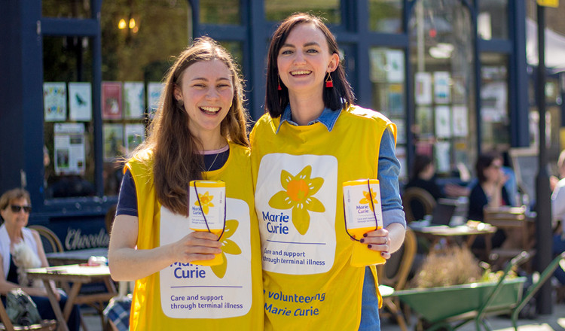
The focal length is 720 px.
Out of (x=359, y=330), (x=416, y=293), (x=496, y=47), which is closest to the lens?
(x=359, y=330)

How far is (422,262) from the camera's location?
22.5ft

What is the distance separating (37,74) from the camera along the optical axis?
24.0 ft

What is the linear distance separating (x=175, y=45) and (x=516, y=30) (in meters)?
5.79

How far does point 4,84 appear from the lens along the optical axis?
7.36 meters

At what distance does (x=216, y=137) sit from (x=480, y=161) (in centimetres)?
678

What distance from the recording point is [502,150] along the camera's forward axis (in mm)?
11305

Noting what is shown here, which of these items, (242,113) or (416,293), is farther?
(416,293)

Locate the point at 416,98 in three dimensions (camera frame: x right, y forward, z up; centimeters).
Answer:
(198, 1061, 99)

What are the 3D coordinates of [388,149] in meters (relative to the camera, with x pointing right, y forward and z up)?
(0.38, 2.56, 0.06)

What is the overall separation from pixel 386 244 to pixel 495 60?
980cm

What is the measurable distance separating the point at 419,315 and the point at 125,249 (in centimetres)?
342

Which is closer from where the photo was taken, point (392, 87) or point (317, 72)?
point (317, 72)

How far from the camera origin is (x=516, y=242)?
27.0 ft

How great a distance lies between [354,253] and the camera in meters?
2.29

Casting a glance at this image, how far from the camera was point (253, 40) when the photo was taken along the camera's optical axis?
28.9 ft

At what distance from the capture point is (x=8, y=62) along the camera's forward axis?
733cm

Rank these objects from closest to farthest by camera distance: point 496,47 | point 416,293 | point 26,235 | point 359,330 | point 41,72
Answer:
1. point 359,330
2. point 416,293
3. point 26,235
4. point 41,72
5. point 496,47

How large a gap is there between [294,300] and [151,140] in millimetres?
787

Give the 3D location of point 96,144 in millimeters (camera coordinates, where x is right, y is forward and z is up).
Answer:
(-2004, 7777, 232)

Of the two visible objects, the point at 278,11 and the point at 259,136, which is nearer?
the point at 259,136

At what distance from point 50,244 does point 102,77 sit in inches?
86.0

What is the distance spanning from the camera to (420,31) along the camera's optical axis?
35.1 ft
